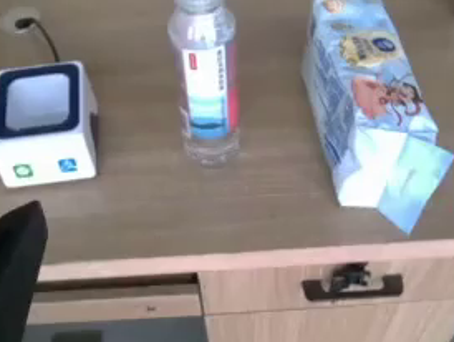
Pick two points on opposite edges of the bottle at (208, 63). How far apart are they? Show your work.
Physical size ≈ 4.8 cm
Edge pixels: (177, 65), (234, 63)
Apparent size = √((234 - 177)² + (65 - 63)²) = 57 px
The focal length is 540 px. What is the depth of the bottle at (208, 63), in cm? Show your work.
Distance from the camera = focal length × physical size / apparent size = 540 × 4.8 / 57 = 45.5 cm
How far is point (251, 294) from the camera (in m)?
0.61
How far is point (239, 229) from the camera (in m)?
0.52
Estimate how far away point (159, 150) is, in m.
0.58
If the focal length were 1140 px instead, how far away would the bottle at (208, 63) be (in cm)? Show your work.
Distance from the camera = focal length × physical size / apparent size = 1140 × 4.8 / 57 = 96.0 cm
